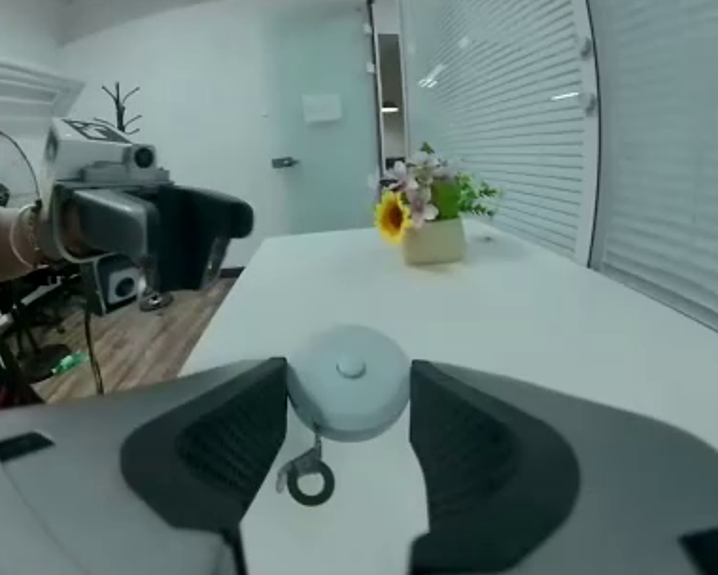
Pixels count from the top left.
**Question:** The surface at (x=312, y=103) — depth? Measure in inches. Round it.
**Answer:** 76 inches

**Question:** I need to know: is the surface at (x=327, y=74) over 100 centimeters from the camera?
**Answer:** yes

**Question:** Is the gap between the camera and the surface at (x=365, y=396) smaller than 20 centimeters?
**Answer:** yes

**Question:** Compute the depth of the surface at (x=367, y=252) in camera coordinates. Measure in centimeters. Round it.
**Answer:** 59 centimeters

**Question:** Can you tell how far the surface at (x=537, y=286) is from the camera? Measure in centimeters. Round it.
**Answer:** 39 centimeters

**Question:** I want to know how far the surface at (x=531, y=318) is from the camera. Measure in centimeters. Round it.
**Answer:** 32 centimeters

